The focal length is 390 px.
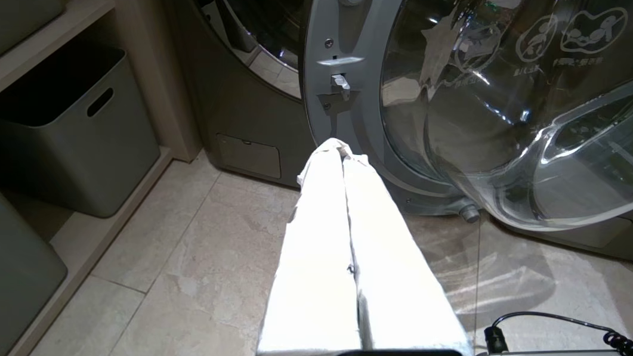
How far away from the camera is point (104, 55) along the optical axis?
864 mm

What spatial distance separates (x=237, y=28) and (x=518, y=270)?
801mm

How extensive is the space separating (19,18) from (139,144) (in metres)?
0.365

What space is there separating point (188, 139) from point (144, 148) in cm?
12.2

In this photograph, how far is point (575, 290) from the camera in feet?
2.861

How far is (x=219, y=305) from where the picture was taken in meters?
0.843

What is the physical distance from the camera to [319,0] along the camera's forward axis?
31.7cm

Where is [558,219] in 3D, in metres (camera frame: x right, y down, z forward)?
(0.281, 0.048, 0.459)

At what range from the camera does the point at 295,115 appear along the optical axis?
834 mm

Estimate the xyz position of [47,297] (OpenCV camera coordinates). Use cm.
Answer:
(-56.3, 25.1, 79.1)

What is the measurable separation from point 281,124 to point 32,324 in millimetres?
657

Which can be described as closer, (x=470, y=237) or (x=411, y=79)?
(x=411, y=79)

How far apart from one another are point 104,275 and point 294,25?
0.698m

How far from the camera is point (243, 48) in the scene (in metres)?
0.744

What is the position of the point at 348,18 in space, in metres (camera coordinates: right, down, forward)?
(0.027, -0.136, 0.334)

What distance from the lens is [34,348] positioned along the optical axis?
2.543 feet

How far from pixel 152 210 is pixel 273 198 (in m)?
0.317

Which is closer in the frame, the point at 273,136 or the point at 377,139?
the point at 377,139

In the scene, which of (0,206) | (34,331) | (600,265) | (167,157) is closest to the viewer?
(0,206)

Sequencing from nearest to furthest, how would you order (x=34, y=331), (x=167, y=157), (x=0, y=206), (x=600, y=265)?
(x=0, y=206)
(x=34, y=331)
(x=600, y=265)
(x=167, y=157)

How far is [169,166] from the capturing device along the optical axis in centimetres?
110.3

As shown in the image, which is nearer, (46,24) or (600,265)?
(46,24)

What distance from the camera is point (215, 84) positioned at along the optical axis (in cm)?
85.0
